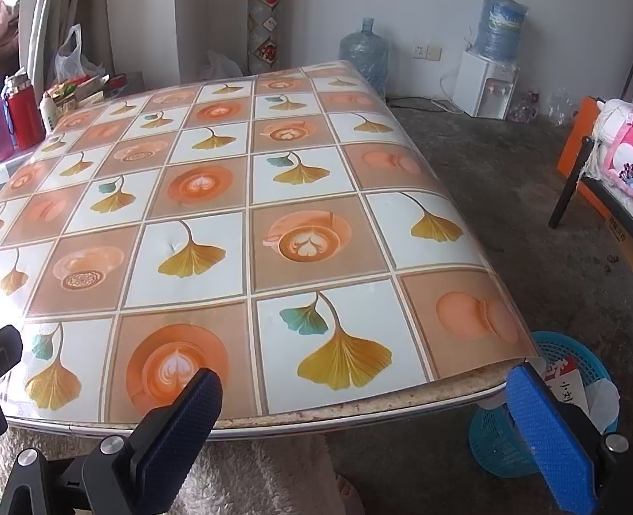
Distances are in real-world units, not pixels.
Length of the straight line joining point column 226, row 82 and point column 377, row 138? 35.7 cm.
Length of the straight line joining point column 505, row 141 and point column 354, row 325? 183.0 cm.
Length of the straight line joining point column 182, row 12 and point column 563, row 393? 167.4 cm.
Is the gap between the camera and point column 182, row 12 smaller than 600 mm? No.
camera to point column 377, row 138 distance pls 40.5 cm.
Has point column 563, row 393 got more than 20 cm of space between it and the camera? Yes.
